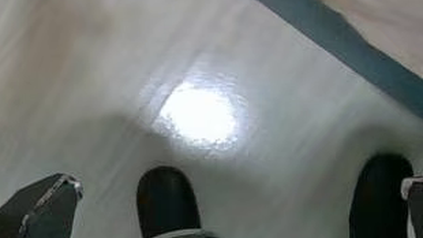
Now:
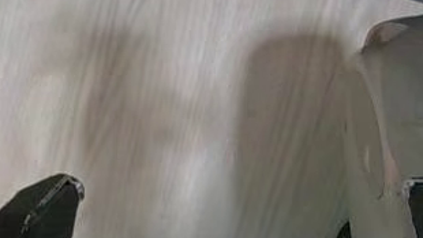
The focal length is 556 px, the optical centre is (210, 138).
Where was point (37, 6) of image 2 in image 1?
out of view
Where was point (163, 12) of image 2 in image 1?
out of view
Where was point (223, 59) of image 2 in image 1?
[129, 7]
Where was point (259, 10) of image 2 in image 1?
out of view
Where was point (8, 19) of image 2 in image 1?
out of view
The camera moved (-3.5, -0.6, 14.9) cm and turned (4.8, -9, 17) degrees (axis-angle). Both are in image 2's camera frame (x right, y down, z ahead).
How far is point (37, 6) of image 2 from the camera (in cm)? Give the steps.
Same point in image 1: out of view, so can't triangulate
Depth by eye ≈ 51.2 cm
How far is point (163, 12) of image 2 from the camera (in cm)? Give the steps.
Same point in image 1: out of view, so can't triangulate
Depth by eye ≈ 50.2 cm
